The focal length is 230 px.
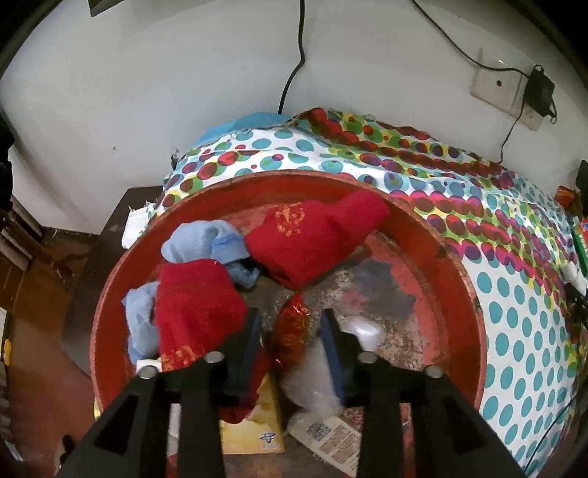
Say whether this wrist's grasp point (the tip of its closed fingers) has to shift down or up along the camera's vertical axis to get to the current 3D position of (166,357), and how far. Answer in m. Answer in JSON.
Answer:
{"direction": "down", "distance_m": 0.020}

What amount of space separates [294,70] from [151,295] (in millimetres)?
326

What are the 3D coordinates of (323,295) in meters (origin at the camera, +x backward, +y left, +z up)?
(-0.185, -0.028, -0.035)

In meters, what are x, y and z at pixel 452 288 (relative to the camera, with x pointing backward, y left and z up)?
(-0.150, -0.135, -0.029)

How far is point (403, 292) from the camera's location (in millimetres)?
179

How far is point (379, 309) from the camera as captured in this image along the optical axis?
174 millimetres

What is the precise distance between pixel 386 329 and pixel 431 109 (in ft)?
1.058

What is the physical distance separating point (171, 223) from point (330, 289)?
0.538 ft

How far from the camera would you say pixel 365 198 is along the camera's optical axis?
15.5 cm

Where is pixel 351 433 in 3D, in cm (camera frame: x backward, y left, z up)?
(-10.5, -3.9, -11.4)

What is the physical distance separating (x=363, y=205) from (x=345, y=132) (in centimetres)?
20.8

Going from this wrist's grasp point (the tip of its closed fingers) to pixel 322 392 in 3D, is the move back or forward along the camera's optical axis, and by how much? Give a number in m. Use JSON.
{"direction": "back", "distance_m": 0.019}

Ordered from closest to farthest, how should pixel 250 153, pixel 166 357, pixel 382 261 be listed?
pixel 166 357 < pixel 382 261 < pixel 250 153

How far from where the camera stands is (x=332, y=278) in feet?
0.630

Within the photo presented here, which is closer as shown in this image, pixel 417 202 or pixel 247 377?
pixel 247 377

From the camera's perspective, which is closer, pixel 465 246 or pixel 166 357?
pixel 166 357

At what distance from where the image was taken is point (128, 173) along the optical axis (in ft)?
1.591

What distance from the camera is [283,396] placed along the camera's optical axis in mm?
123

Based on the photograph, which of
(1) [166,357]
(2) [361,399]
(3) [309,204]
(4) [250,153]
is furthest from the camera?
(4) [250,153]

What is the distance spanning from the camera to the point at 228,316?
11.9 cm

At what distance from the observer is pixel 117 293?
165 mm

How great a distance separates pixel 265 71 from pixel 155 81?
8.27 inches

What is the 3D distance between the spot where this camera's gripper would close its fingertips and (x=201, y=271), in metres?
0.060

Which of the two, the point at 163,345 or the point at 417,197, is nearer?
the point at 163,345

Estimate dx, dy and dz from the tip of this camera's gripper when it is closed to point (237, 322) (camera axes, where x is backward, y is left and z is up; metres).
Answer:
(0.010, 0.029, -0.004)

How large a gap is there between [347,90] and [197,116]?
10.34 inches

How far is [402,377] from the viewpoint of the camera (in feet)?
0.222
